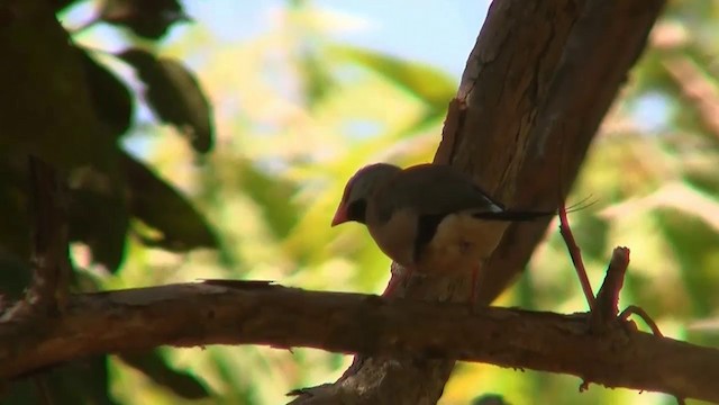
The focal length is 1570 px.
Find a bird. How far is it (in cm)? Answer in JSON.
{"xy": [428, 217], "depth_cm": 73.8}
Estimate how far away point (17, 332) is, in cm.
60.1
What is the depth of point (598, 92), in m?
0.943
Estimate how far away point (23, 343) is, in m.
0.603
